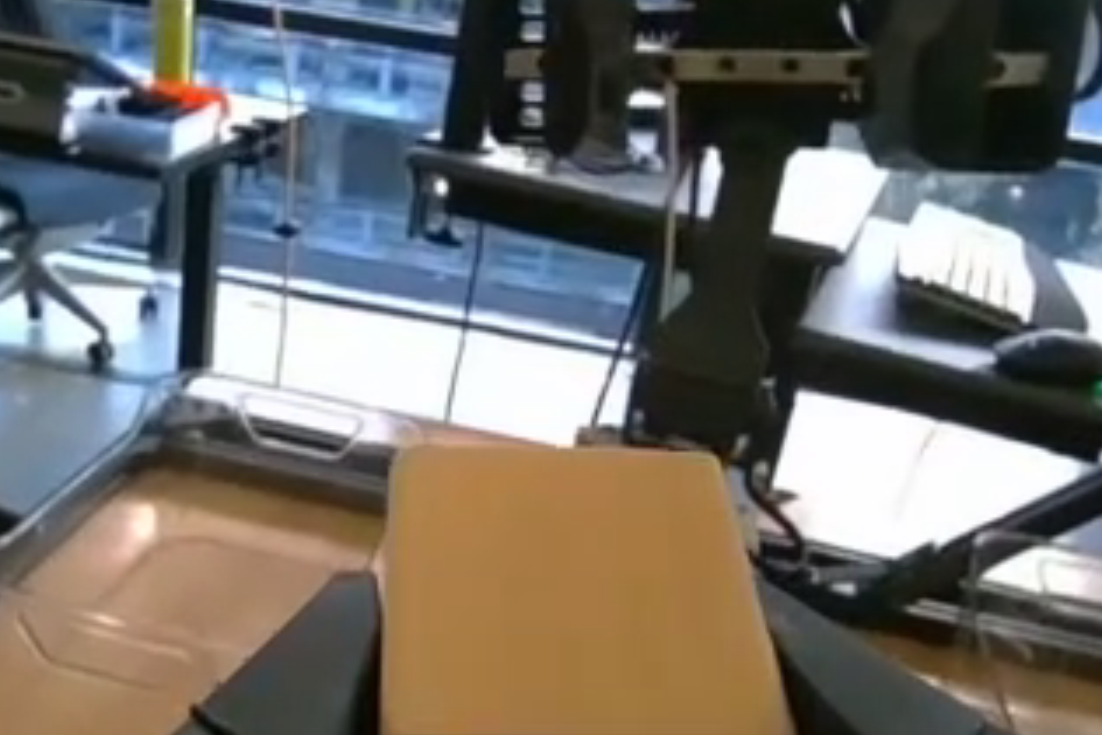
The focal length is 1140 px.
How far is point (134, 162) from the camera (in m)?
1.998
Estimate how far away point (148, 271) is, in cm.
356.6
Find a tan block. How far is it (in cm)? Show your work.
Pixel: (589, 726)
Endpoints: (383, 694), (781, 694)
Span in pixels = 781 - 383 = 398 px
Physical span ≈ 2.9 cm
Depth = focal length · physical span / span in pixels = 1140 · 2.9 / 398 = 8.3 cm
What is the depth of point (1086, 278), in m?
1.409
